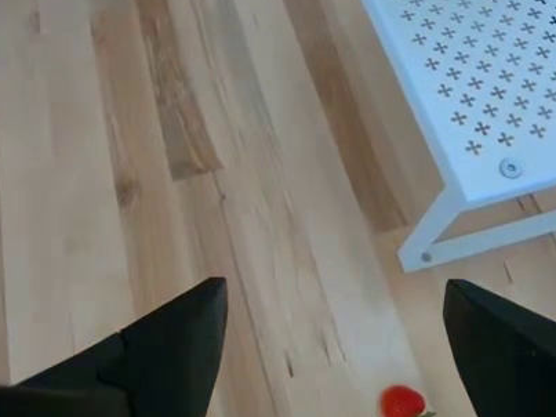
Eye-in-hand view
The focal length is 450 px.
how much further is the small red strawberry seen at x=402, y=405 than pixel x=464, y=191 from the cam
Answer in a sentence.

Behind pixel x=464, y=191, at a greater camera distance, sits the small red strawberry seen at x=402, y=405, by 92 mm.

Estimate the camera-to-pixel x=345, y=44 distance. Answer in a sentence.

Seen from the camera, pixel x=345, y=44 lies at a depth of 392 mm.

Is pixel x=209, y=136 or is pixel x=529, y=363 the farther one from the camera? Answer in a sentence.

Of pixel x=209, y=136 and pixel x=529, y=363, the camera is farther from pixel x=209, y=136.

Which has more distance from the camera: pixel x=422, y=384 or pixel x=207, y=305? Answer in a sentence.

When pixel x=207, y=305 and pixel x=422, y=384 are compared by camera distance, the farther is pixel x=422, y=384.

